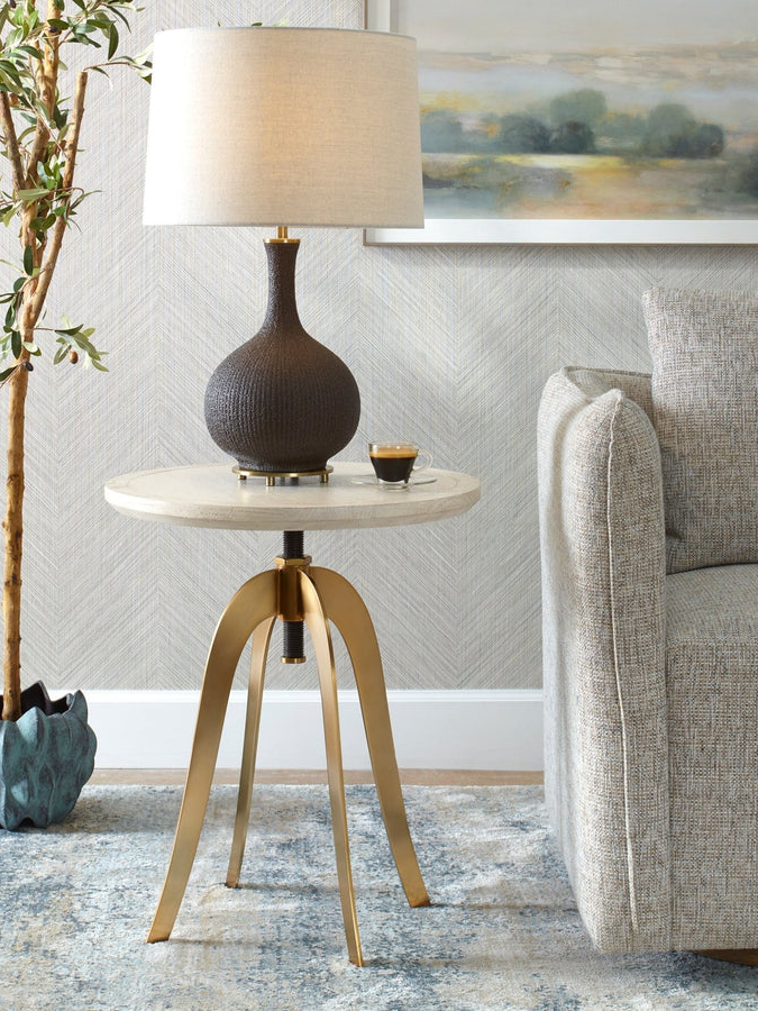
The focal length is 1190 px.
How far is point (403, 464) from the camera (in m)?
1.766
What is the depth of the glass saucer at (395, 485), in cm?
185.0
